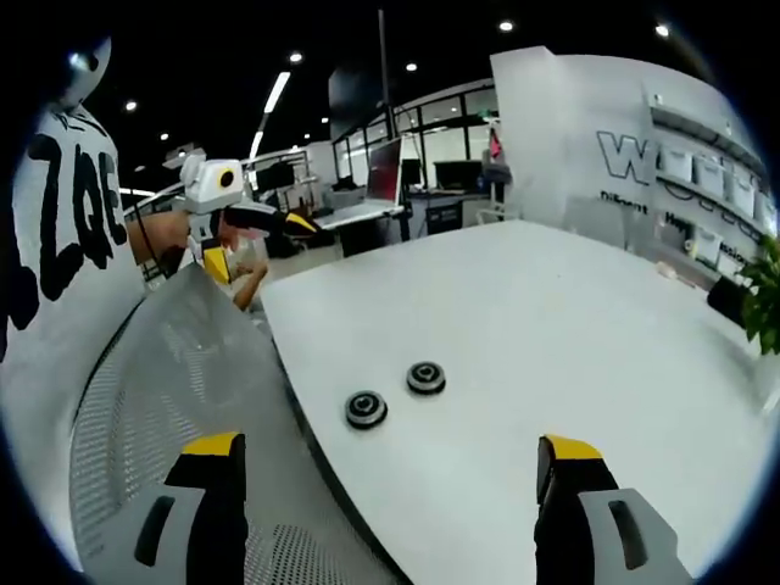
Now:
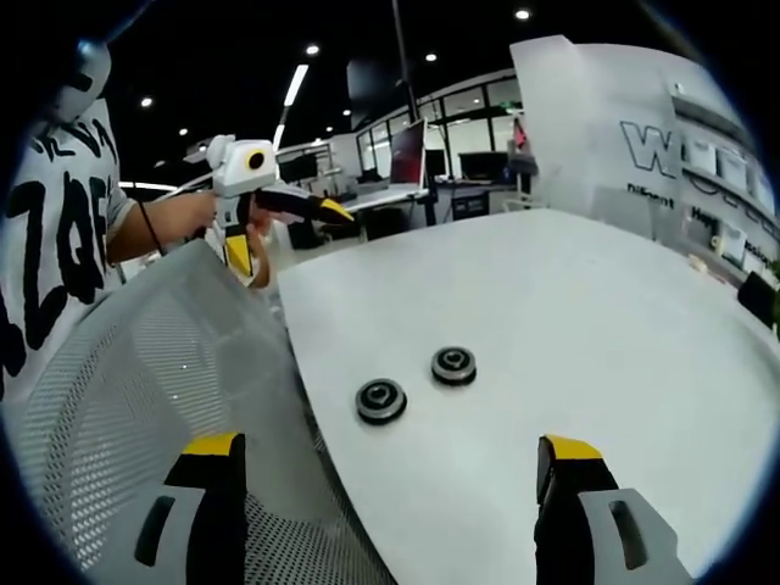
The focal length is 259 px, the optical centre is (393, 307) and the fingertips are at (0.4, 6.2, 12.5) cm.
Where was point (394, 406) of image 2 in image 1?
[377, 413]
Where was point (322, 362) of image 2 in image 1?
[311, 375]
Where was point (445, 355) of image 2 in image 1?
[418, 369]
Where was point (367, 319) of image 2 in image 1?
[348, 335]
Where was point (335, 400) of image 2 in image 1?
[326, 409]
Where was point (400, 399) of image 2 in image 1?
[382, 407]
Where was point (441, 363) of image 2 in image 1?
[415, 376]
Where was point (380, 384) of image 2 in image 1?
[365, 395]
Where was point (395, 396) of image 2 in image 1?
[377, 405]
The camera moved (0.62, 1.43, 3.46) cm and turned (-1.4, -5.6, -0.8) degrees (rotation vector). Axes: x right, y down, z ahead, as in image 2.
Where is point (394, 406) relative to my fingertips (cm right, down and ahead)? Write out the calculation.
Same point in image 1: (377, 413)
Lens distortion: small
With the camera's turn undone = (377, 413) rotated by (1.4, 5.6, 0.8) degrees = (401, 405)
Disparity in x = 401 - 394 = 7 px, too small to triangulate
Estimated depth ≈ 19.6 cm
Right of the camera ≈ 0.1 cm
Down from the camera ≈ 7.9 cm
From the fingertips = (right, down, depth) - fingertips = (0.1, 7.9, 19.6) - (0.4, 6.2, 12.5) = (-0.3, 1.7, 7.1) cm
Between the fingers? no
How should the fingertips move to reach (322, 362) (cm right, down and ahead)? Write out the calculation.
Same point in image 1: (311, 375)
Lens distortion: too large to triangulate
Estimated depth ≈ 27.4 cm
Right of the camera ≈ -7.8 cm
Down from the camera ≈ 6.0 cm
From the fingertips = (right, down, depth) - fingertips = (-7.8, 6.0, 27.4) - (0.4, 6.2, 12.5) = (-8.2, -0.2, 14.9) cm
Between the fingers? no
